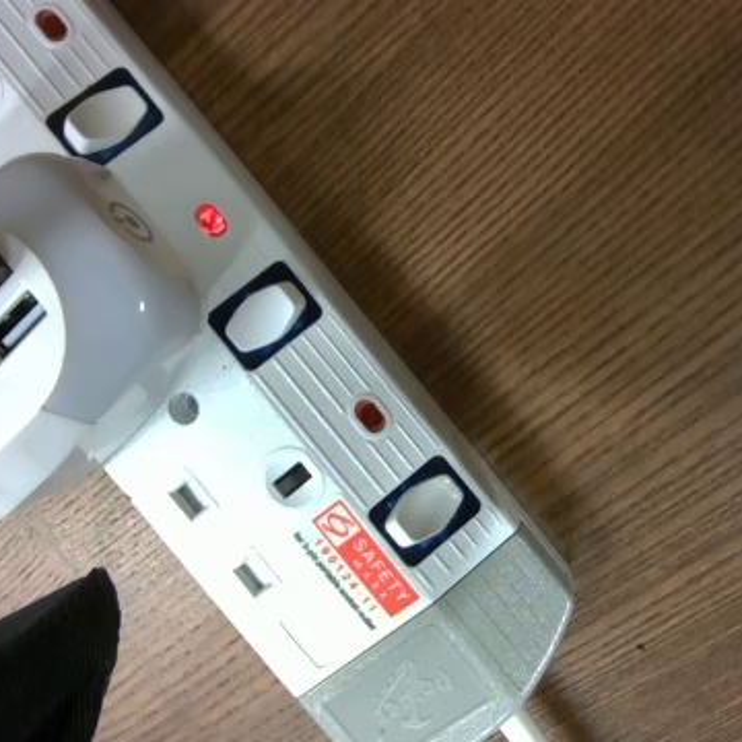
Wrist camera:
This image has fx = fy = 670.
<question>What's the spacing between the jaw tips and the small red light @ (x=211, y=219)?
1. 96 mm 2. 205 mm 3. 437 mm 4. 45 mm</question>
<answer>1. 96 mm</answer>
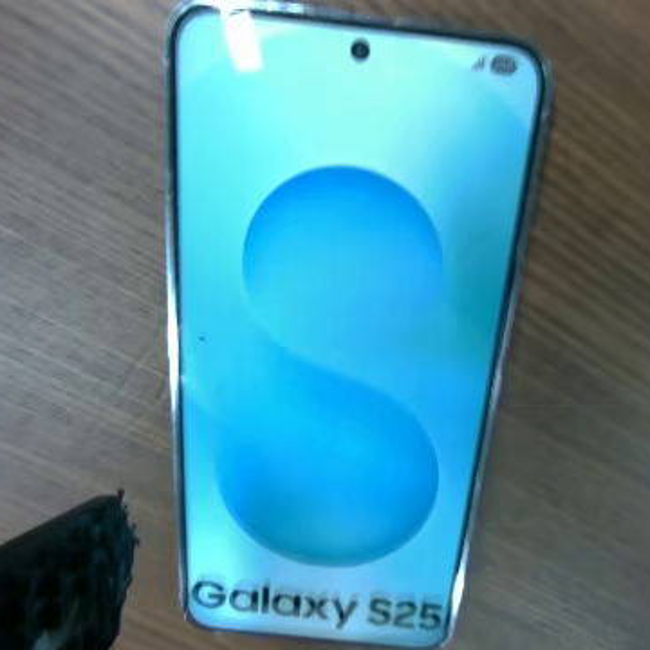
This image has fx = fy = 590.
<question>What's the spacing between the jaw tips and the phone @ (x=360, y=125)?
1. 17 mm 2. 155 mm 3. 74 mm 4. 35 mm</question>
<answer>3. 74 mm</answer>
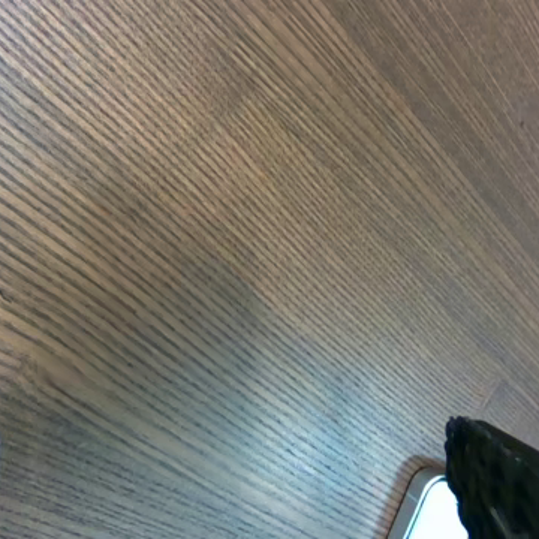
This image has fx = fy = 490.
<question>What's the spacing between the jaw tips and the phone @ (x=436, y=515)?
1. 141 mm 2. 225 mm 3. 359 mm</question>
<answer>1. 141 mm</answer>
